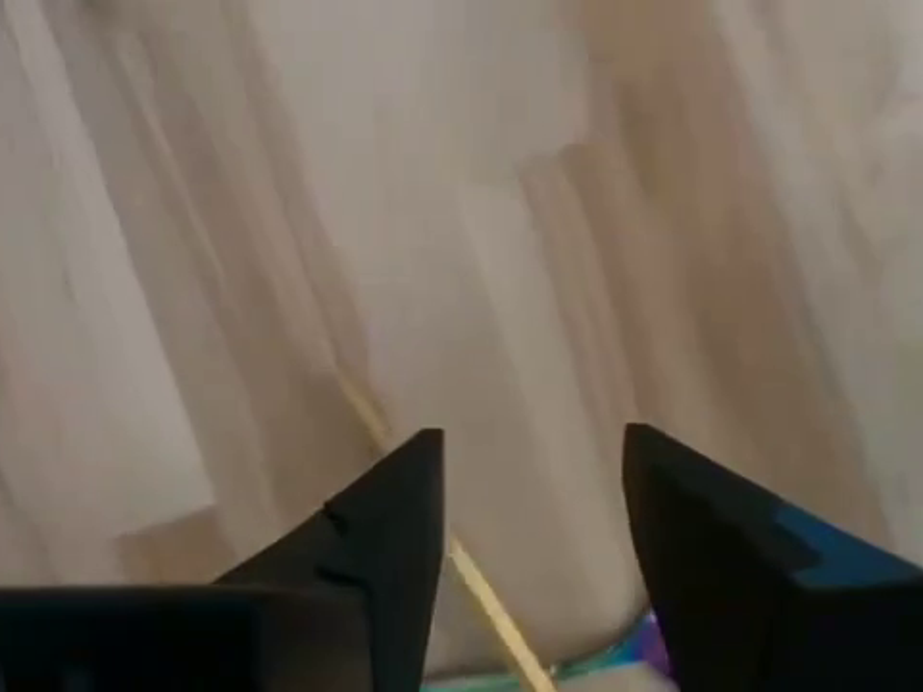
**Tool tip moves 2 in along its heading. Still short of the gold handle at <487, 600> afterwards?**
No

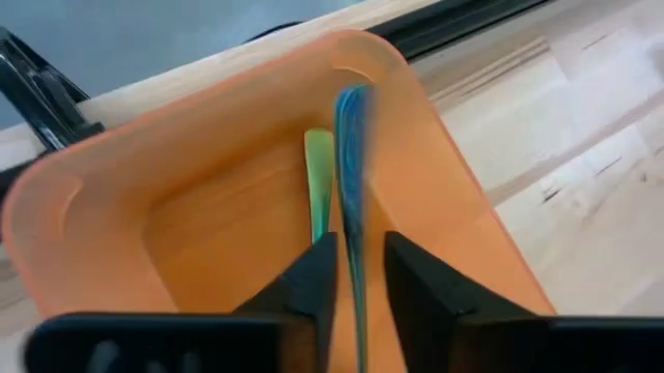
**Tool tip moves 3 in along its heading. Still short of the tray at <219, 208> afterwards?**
No

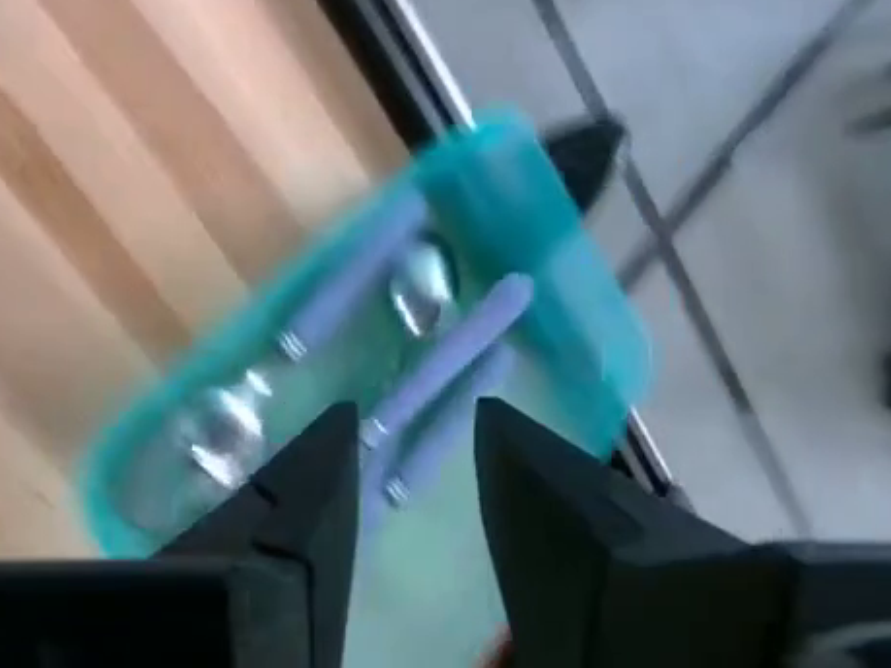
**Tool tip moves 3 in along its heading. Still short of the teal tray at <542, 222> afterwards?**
Yes

